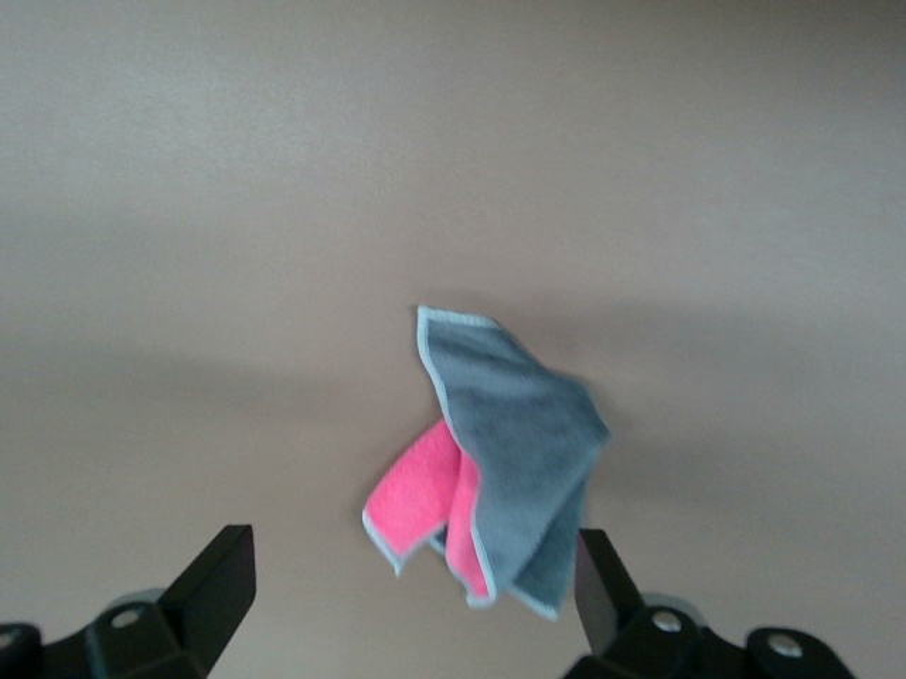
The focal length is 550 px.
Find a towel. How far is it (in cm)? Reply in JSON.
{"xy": [486, 488], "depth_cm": 31.8}
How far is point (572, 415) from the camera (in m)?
0.310
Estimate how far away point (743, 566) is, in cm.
36.4
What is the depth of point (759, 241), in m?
0.318
